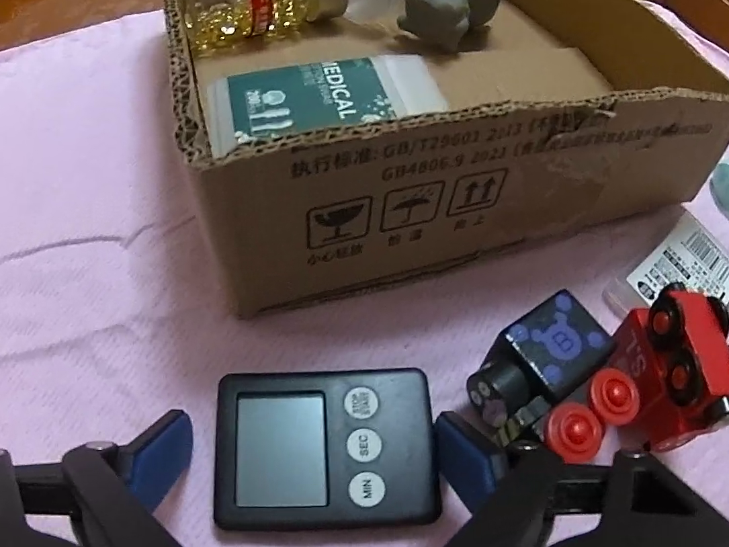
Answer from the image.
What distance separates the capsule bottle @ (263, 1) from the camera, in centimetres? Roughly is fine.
24 centimetres
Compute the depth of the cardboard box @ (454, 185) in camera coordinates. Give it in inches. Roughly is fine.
6 inches
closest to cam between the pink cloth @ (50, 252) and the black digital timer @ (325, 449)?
the black digital timer
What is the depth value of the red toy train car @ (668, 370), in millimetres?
129 millimetres
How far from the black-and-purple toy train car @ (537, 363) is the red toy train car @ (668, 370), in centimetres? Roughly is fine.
5 centimetres
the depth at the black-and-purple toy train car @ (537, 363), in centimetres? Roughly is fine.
14 centimetres
